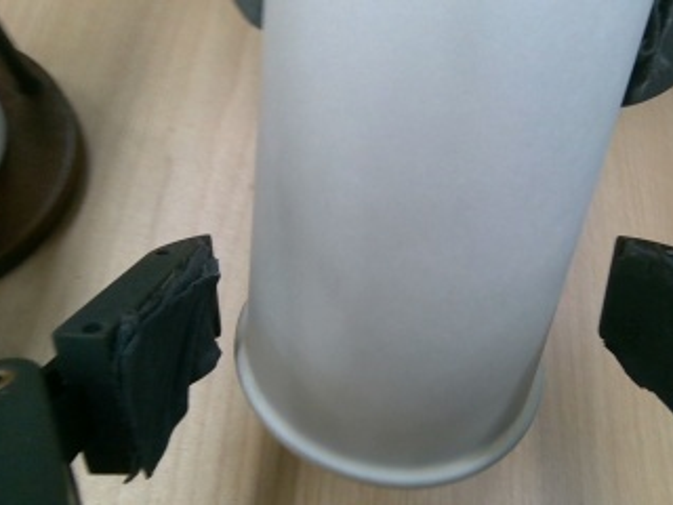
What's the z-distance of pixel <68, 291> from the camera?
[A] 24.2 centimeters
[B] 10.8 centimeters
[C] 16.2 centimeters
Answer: C
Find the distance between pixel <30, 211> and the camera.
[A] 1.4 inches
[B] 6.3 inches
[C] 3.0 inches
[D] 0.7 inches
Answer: B
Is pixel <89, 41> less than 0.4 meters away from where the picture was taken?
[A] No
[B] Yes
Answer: B
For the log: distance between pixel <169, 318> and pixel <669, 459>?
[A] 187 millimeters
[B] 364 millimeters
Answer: A
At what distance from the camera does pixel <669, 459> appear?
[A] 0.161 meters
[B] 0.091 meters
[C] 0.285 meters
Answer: A
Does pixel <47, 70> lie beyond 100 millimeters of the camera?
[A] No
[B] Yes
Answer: B
